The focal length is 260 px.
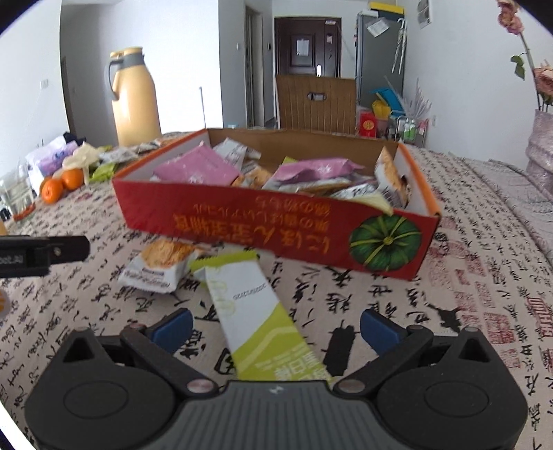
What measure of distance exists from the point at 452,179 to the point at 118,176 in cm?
56.6

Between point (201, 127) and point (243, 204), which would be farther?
point (201, 127)

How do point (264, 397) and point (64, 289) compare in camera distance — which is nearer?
point (264, 397)

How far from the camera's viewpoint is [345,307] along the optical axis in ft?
0.622

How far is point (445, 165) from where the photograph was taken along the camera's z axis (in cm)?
49.1

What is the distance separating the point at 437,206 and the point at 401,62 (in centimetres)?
304.3

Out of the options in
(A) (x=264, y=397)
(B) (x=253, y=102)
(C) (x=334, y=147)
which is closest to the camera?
(A) (x=264, y=397)

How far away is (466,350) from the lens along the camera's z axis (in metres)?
0.067

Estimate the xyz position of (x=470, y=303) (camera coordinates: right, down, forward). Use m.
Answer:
(0.175, 0.048, 0.182)

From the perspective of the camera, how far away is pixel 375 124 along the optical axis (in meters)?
1.661

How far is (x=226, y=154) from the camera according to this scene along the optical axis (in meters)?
0.307

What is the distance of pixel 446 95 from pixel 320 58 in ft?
10.904

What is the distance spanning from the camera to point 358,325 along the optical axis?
17.6cm

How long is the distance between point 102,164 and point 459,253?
0.651 m

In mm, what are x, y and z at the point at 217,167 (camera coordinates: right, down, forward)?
(-65, -90, 267)

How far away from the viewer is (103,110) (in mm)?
2630

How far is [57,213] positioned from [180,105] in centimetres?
277.8

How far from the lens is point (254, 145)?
40.0 centimetres

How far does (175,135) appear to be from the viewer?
2.201 ft

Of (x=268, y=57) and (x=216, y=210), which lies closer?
(x=216, y=210)

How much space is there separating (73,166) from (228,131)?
339mm

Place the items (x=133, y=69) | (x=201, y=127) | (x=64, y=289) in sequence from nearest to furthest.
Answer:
(x=64, y=289)
(x=133, y=69)
(x=201, y=127)

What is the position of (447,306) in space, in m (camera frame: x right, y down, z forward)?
(0.146, 0.049, 0.183)
